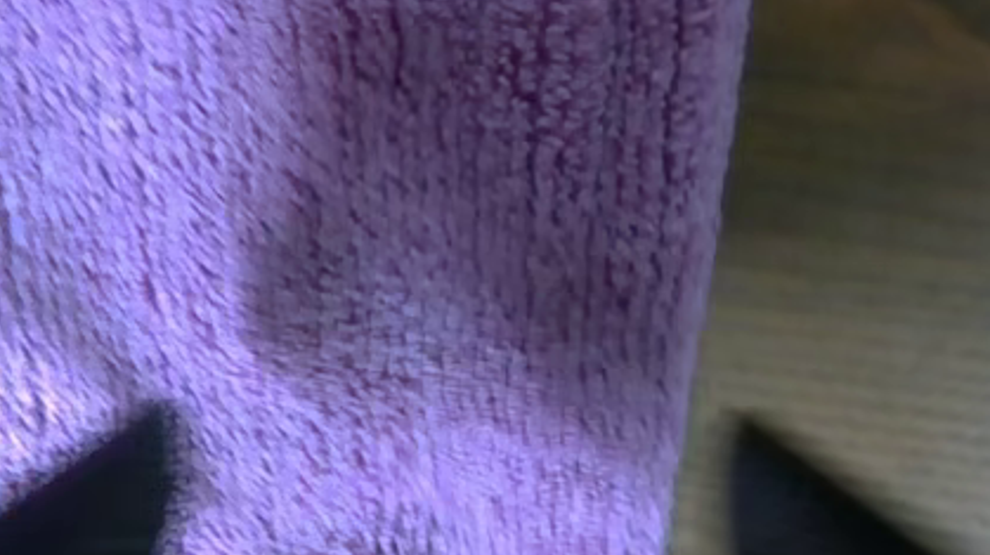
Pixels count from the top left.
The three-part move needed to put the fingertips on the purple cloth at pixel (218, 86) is 0.031 m left, 0.040 m up and 0.029 m forward.
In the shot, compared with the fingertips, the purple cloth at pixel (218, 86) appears higher.
